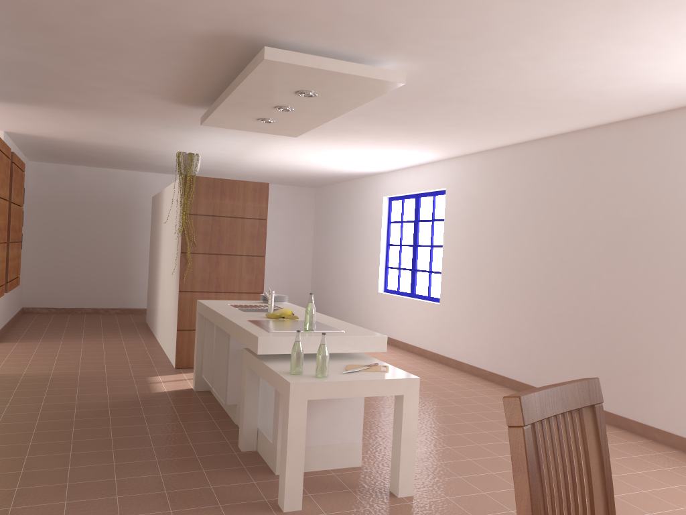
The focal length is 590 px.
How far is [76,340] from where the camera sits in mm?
7450

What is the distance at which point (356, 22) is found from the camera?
10.1 ft

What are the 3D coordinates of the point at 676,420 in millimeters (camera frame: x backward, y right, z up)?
(-4336, 2437, -1186)

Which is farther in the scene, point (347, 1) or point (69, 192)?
point (69, 192)

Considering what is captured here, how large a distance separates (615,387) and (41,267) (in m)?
8.83

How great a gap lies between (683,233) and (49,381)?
17.6 feet

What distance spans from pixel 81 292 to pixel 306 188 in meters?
4.47

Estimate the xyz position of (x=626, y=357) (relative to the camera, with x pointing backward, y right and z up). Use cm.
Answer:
(-477, 227, -80)

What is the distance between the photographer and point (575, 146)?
17.6 ft

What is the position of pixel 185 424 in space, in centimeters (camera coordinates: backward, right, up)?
(-427, -113, -120)

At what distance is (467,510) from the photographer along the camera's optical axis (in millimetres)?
3080

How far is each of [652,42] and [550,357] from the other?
125 inches

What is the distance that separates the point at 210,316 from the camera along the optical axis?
4731 millimetres

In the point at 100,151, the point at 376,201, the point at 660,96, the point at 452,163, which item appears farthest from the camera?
the point at 376,201

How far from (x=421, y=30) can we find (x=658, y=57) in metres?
1.39

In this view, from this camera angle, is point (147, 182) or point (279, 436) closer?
point (279, 436)

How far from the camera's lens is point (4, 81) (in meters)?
4.67

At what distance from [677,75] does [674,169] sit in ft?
3.26

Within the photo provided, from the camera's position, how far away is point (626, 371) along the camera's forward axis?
4.76 metres

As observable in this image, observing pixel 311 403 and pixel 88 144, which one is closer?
pixel 311 403

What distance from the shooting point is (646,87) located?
3948mm

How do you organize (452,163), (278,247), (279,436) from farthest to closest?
1. (278,247)
2. (452,163)
3. (279,436)

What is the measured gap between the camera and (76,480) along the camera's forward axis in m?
3.20
